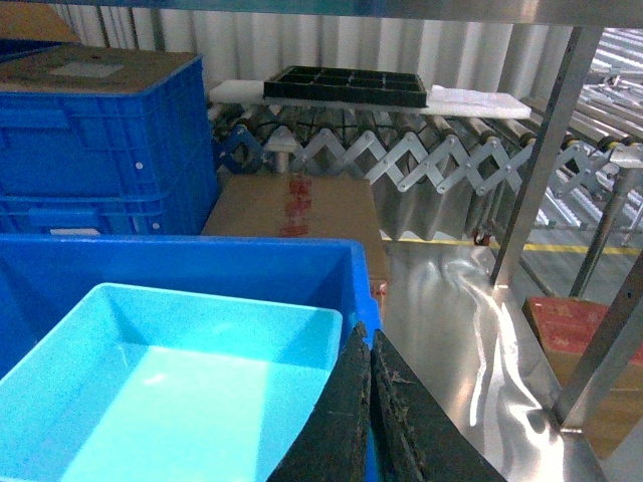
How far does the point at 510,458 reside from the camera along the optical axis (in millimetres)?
674

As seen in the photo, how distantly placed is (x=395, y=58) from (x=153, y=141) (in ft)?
4.112

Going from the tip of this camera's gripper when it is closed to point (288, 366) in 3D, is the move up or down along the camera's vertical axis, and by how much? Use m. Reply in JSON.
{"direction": "down", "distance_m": 0.134}

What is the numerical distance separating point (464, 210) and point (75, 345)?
1.678 meters

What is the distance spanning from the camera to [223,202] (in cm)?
96.0

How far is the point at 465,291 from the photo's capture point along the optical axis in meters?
1.013

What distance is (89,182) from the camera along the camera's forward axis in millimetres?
634

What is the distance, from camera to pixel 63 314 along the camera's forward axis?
0.556m

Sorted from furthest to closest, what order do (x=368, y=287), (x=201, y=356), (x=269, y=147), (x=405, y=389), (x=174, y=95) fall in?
(x=269, y=147)
(x=174, y=95)
(x=201, y=356)
(x=368, y=287)
(x=405, y=389)

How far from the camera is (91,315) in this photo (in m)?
0.507

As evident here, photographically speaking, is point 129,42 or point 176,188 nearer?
point 176,188

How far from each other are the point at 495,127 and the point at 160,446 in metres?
1.163

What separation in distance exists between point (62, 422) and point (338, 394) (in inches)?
20.94

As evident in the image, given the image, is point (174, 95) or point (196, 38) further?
point (196, 38)

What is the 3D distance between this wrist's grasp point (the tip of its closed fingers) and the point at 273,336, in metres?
0.441

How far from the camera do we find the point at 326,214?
93.5cm

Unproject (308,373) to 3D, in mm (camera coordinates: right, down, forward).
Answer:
(-27, 164, 535)

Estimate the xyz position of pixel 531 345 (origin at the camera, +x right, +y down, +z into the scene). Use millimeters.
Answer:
(441, 209, 872)

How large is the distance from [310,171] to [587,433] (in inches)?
33.81

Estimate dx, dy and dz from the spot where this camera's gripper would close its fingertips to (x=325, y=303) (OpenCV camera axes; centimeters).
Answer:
(-1.4, 5.0, 44.4)

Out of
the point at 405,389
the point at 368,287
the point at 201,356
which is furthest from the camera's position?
the point at 201,356

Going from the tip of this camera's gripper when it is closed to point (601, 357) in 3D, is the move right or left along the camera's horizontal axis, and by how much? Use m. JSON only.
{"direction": "right", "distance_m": 0.406}

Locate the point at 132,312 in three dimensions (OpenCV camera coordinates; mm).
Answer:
(-264, 84, 537)

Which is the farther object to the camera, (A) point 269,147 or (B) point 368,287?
(A) point 269,147

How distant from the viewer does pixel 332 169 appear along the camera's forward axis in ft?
3.676

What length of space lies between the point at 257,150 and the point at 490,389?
0.811m

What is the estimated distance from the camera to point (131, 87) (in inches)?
25.03
